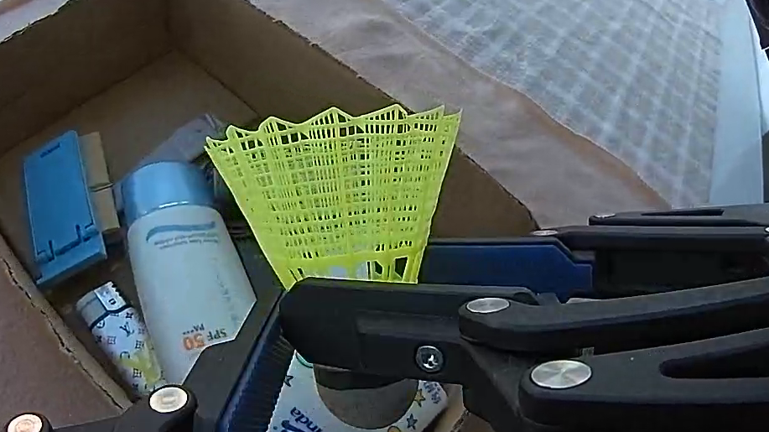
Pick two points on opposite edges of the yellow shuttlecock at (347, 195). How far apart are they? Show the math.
True span: about 5.0 cm
Edges: (236, 200), (439, 192)
Span in pixels = sqrt((439 - 236)^2 + (200 - 192)^2) = 203 px
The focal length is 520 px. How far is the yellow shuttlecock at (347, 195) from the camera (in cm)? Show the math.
Distance = focal length * true span / span in pixels = 520 * 5.0 / 203 = 12.8 cm
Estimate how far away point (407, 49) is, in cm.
37.7
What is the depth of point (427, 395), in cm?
17.2
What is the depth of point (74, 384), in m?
0.17
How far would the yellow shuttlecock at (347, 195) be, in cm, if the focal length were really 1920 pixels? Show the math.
Distance = focal length * true span / span in pixels = 1920 * 5.0 / 203 = 47.3 cm
